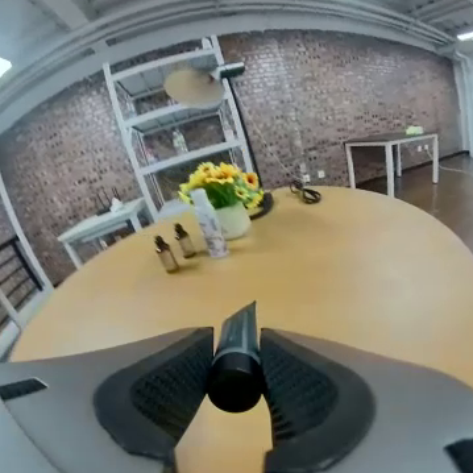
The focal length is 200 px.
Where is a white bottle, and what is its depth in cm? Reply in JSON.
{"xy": [206, 214], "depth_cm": 37.2}
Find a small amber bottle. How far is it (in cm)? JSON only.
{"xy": [182, 236], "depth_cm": 42.8}
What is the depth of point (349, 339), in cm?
17.4
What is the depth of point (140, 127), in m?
1.674
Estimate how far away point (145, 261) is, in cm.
49.9
